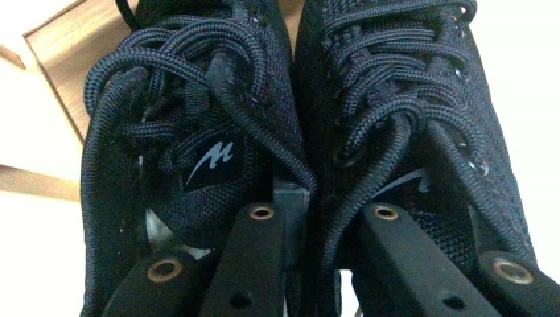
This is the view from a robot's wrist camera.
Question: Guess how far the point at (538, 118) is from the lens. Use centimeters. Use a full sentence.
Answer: The camera is separated from the point at (538, 118) by 19.2 cm.

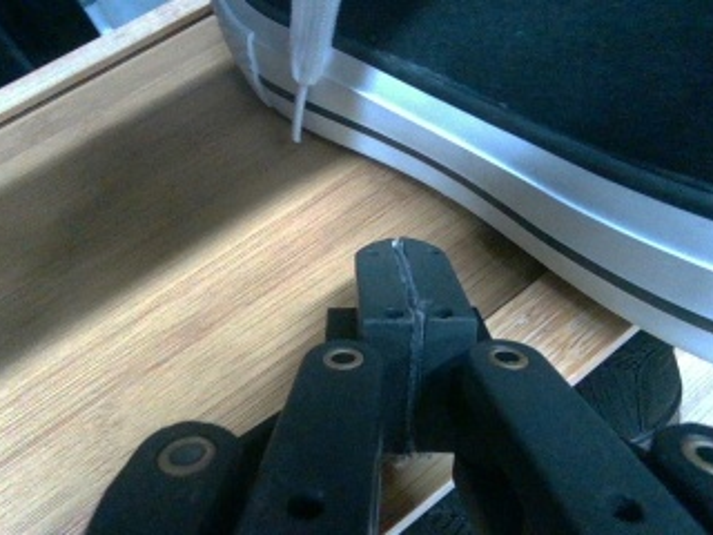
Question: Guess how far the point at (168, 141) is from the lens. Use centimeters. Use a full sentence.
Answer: The camera is separated from the point at (168, 141) by 16.6 cm.

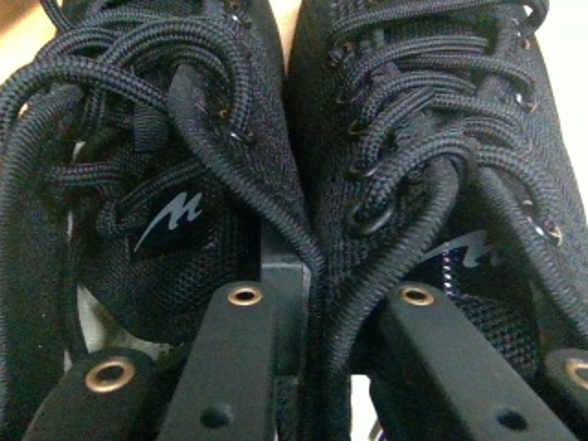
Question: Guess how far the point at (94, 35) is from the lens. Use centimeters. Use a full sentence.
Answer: The camera is separated from the point at (94, 35) by 9.4 cm.

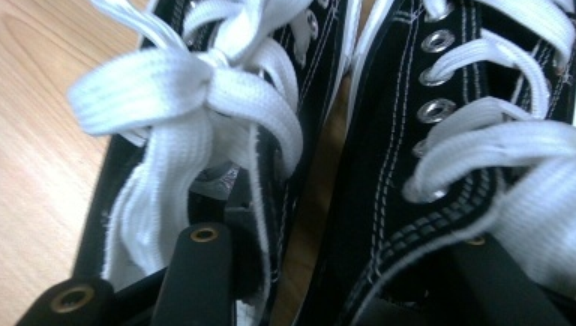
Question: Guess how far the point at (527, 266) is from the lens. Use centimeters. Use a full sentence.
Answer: The camera is separated from the point at (527, 266) by 7.0 cm.

